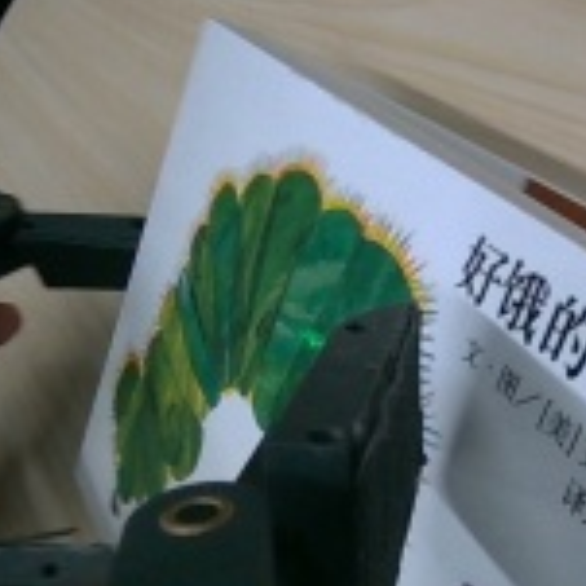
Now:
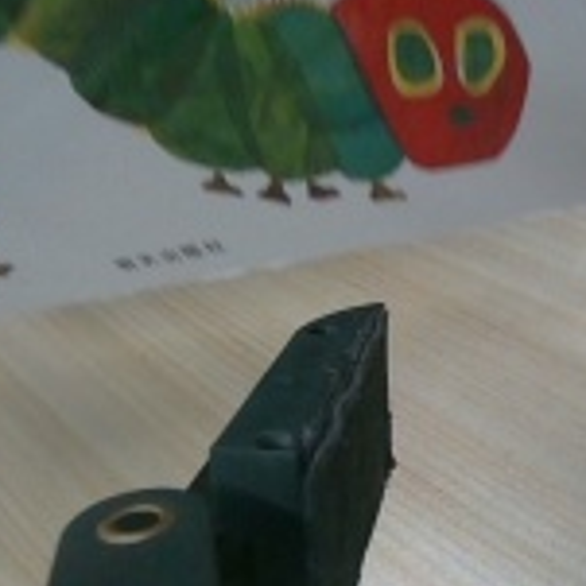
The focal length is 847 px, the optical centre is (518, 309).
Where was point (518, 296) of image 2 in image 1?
out of view
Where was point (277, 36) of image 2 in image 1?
moved
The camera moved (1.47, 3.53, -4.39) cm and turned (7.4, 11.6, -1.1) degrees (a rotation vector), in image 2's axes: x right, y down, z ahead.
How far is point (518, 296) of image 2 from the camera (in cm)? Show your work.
Match in image 1: out of view, so can't triangulate
Depth by eye ≈ 19.1 cm
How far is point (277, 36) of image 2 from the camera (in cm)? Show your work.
Match in image 1: it moved, so can't triangulate
Depth by eye ≈ 13.3 cm
